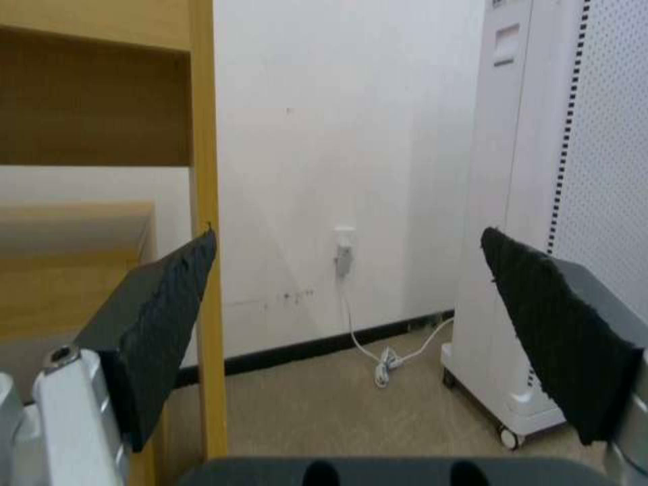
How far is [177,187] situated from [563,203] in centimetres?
99.1

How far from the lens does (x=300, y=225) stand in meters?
1.144

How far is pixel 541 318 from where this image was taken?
0.095m

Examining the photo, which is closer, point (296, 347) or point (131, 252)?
point (131, 252)

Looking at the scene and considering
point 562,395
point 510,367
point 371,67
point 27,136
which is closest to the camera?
point 562,395

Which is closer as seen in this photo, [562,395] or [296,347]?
[562,395]

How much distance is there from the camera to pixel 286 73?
1037mm

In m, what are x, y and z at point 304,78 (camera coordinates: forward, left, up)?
(1.060, 0.068, 0.395)

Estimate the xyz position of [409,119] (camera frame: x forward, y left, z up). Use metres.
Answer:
(1.236, -0.317, 0.344)

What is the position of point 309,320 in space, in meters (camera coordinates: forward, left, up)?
(1.225, 0.058, -0.220)

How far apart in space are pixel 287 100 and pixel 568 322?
3.434 feet

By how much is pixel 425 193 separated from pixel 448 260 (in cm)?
26.8

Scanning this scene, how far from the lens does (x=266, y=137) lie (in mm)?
1046

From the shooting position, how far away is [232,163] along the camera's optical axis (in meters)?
1.020

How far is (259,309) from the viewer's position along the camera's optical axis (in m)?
1.141

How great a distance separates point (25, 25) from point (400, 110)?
110.4 cm

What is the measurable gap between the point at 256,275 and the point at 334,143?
1.423 ft

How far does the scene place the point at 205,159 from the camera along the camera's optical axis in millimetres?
379

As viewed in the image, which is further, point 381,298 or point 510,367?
point 381,298

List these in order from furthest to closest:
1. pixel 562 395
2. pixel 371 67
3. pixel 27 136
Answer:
pixel 371 67
pixel 27 136
pixel 562 395

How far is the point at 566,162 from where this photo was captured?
0.738 meters

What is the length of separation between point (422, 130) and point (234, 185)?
72.8 cm

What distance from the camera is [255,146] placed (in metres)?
1.038
